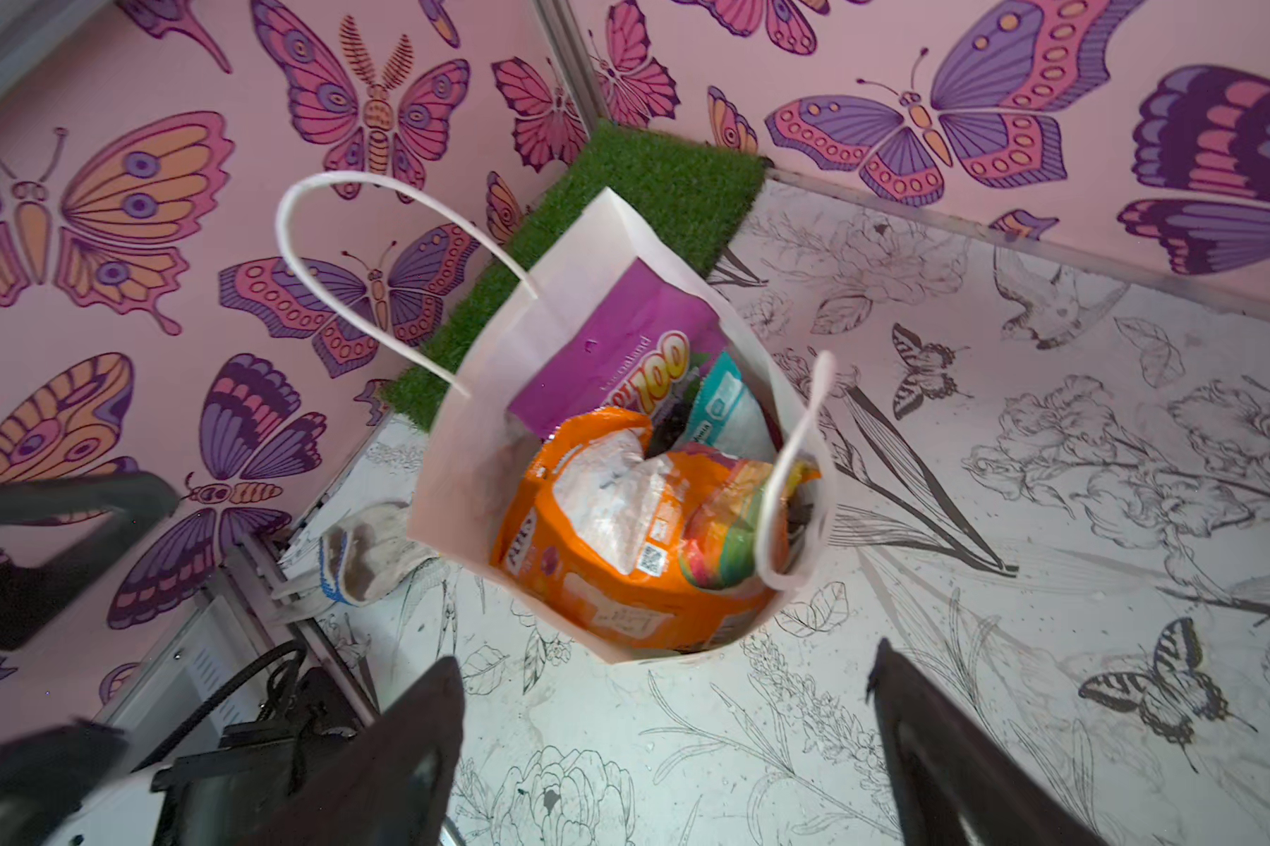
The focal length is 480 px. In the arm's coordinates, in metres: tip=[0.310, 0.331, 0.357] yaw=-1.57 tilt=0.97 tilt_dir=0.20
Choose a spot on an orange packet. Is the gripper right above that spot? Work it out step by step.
Orange packet: at (628, 536)
Where the gripper would land: (785, 683)
Error right in the image ≈ -0.045 m
Error up in the image ≈ 0.054 m
Image right, in the arm's axes = (cos(yaw), sin(yaw)) = (cos(-1.57), sin(-1.57)) = (0.001, -1.000)
Image up, in the arm's axes = (-sin(yaw), cos(yaw)) = (1.000, 0.001)
Move = error right * image right + error up * image up = -0.045 * (0.001, -1.000) + 0.054 * (1.000, 0.001) = (0.054, 0.045) m
New position = tip + move = (0.310, 0.331) + (0.054, 0.045) = (0.364, 0.376) m
Length of the move = sqrt(0.054^2 + 0.045^2) = 0.070 m
Lined up (within 0.02 m)? 0.070 >= 0.02, so no
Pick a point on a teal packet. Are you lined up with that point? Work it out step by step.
Teal packet: at (727, 424)
Where the gripper would land: (785, 683)
Error right in the image ≈ -0.007 m
Error up in the image ≈ 0.127 m
Image right, in the arm's axes = (cos(yaw), sin(yaw)) = (cos(-1.57), sin(-1.57)) = (0.001, -1.000)
Image up, in the arm's axes = (-sin(yaw), cos(yaw)) = (1.000, 0.001)
Move = error right * image right + error up * image up = -0.007 * (0.001, -1.000) + 0.127 * (1.000, 0.001) = (0.127, 0.007) m
New position = tip + move = (0.310, 0.331) + (0.127, 0.007) = (0.437, 0.338) m
Length of the move = sqrt(0.127^2 + 0.007^2) = 0.127 m
Lined up (within 0.02 m)? 0.127 >= 0.02, so no
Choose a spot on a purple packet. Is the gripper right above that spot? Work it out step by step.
Purple packet: at (646, 345)
Where the gripper would land: (785, 683)
Error right in the image ≈ -0.048 m
Error up in the image ≈ 0.167 m
Image right, in the arm's axes = (cos(yaw), sin(yaw)) = (cos(-1.57), sin(-1.57)) = (0.001, -1.000)
Image up, in the arm's axes = (-sin(yaw), cos(yaw)) = (1.000, 0.001)
Move = error right * image right + error up * image up = -0.048 * (0.001, -1.000) + 0.167 * (1.000, 0.001) = (0.167, 0.048) m
New position = tip + move = (0.310, 0.331) + (0.167, 0.048) = (0.477, 0.379) m
Length of the move = sqrt(0.167^2 + 0.048^2) = 0.174 m
Lined up (within 0.02 m)? 0.174 >= 0.02, so no
